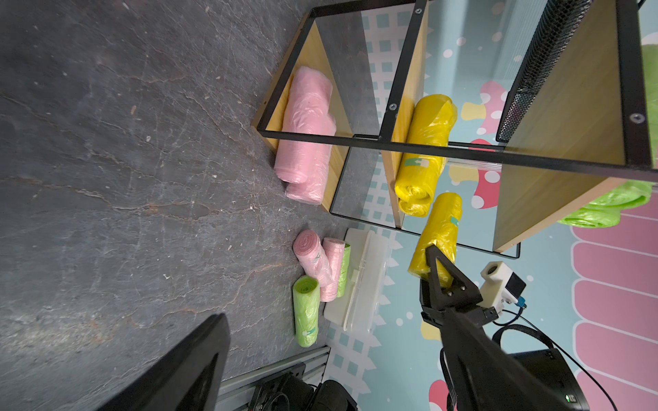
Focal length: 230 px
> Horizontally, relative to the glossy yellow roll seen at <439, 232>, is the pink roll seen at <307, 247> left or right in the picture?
left
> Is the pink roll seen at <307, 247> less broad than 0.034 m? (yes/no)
no
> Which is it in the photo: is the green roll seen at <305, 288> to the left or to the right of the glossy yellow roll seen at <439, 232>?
left
